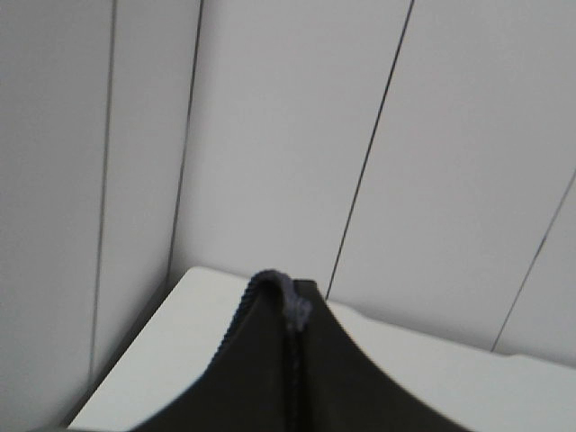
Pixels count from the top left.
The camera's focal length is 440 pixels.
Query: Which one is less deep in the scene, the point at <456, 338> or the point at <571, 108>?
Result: the point at <571, 108>
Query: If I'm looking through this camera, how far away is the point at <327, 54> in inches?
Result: 35.1 inches
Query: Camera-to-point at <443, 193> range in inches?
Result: 38.4 inches
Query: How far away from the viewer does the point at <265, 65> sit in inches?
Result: 36.1 inches
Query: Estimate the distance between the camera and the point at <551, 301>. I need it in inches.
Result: 40.5 inches
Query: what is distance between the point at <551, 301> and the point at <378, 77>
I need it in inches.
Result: 25.7 inches
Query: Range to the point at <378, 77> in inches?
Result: 35.3 inches
